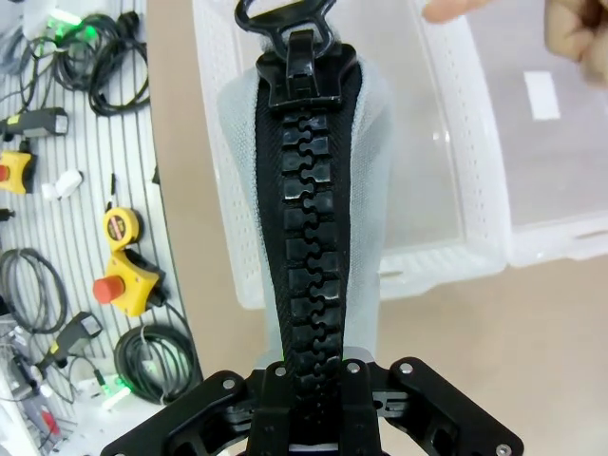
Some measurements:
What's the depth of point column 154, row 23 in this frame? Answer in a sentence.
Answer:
Point column 154, row 23 has a depth from the camera of 12.9 inches.
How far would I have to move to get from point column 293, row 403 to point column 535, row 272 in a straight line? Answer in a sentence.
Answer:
The distance from point column 293, row 403 to point column 535, row 272 is 12.5 inches.
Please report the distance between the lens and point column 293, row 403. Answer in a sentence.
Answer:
Point column 293, row 403 lies at roughly 3.5 inches from the camera.
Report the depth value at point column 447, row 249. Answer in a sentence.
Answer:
The camera's distance to point column 447, row 249 comes out to 11.8 inches.
